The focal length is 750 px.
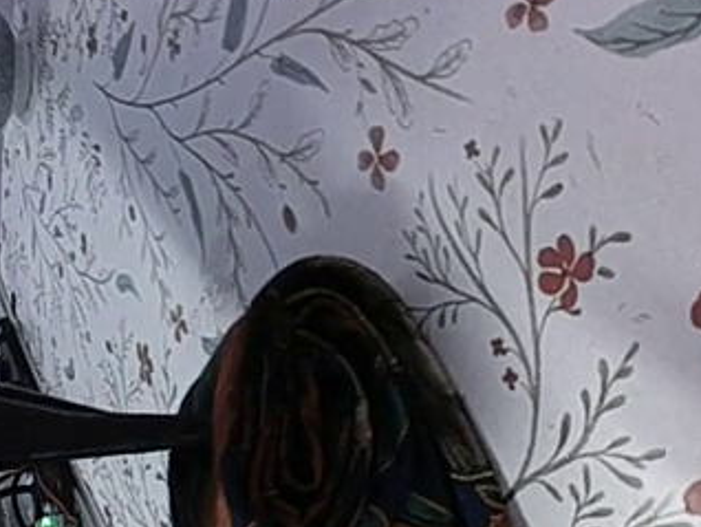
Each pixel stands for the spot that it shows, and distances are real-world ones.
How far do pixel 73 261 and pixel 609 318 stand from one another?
0.336 meters

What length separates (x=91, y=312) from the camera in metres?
0.373

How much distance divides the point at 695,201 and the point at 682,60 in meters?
0.022

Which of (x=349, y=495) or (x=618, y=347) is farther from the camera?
(x=349, y=495)

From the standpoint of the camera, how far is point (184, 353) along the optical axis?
0.272 metres

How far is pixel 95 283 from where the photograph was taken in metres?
0.360

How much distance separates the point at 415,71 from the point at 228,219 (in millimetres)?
96

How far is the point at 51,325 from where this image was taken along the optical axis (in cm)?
45.4

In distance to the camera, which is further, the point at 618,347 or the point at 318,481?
the point at 318,481

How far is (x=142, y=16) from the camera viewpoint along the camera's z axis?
0.290 metres

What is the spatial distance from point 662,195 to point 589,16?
34 millimetres

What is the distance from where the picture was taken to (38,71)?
45.2 cm

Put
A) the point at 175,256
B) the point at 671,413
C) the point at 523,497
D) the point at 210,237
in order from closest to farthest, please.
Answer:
the point at 671,413
the point at 523,497
the point at 210,237
the point at 175,256

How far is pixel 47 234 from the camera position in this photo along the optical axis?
44.4cm

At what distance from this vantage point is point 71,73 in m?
0.384

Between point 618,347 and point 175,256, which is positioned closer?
point 618,347

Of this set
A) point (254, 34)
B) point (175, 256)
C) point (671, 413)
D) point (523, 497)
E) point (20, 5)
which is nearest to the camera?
point (671, 413)

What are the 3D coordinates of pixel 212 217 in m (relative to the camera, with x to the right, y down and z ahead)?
(-0.045, -0.015, 0.245)

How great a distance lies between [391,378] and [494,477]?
0.030 meters

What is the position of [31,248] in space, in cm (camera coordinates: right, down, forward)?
(-22.1, -1.1, 49.0)

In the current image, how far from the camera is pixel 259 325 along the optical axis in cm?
15.3

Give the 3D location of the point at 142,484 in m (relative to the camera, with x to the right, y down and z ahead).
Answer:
(-0.095, 0.101, 0.327)
